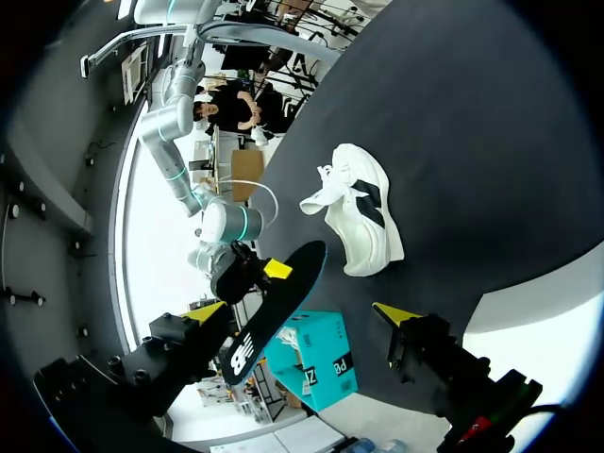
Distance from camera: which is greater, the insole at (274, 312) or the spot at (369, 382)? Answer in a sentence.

Checking the insole at (274, 312) against the spot at (369, 382), the farther from the camera turns out to be the spot at (369, 382).

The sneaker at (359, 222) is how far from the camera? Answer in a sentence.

The sneaker at (359, 222) has a depth from the camera of 34.3 cm.

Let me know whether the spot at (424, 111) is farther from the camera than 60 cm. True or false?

false

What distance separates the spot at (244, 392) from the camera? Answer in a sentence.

The distance from the camera to the spot at (244, 392) is 232.4 cm.

